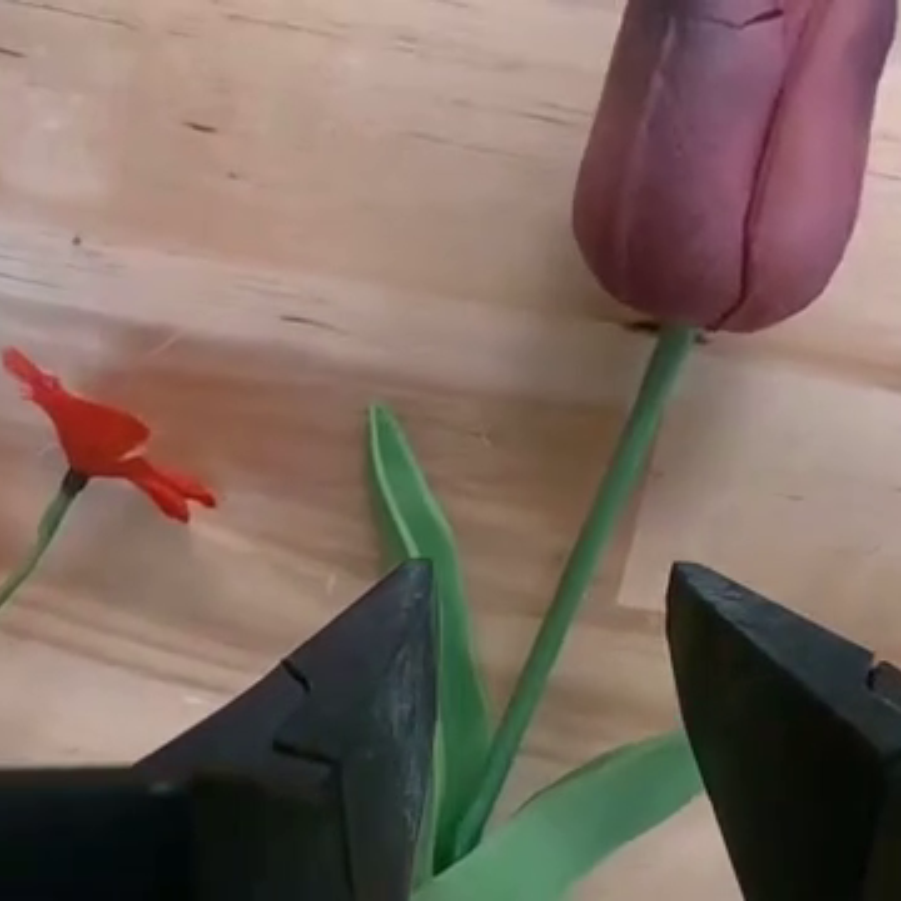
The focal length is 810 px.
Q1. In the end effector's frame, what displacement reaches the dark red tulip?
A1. Estimate: 0.017 m to the right, 0.055 m up and 0.001 m forward.

